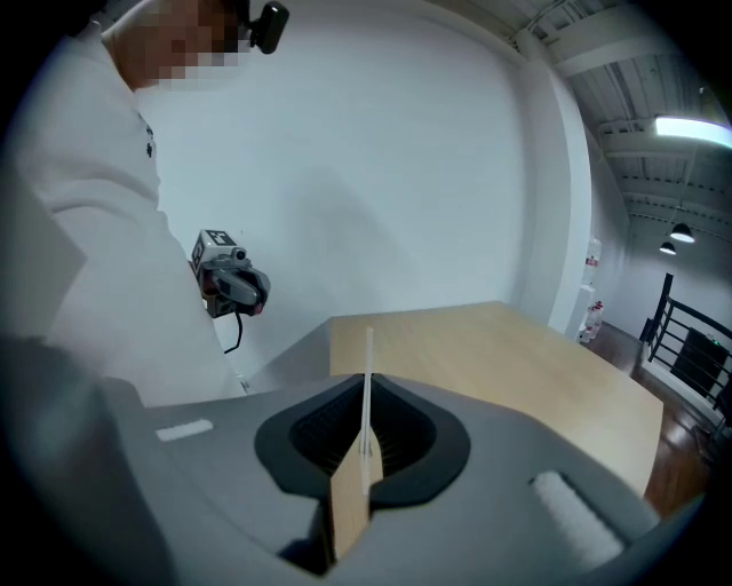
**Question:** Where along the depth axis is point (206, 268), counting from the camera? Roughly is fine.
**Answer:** Around 255 mm.

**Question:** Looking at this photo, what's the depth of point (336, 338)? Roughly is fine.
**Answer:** Point (336, 338) sits about 609 mm away.

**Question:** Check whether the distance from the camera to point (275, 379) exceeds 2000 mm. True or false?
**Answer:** false

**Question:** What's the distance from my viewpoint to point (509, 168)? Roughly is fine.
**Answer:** It's 689 mm away.

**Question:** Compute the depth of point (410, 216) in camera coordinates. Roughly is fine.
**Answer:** The depth is 691 mm.

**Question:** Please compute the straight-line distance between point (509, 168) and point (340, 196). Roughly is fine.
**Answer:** I'd say 966 mm.

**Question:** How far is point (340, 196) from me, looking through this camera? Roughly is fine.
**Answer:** It's about 624 mm away.

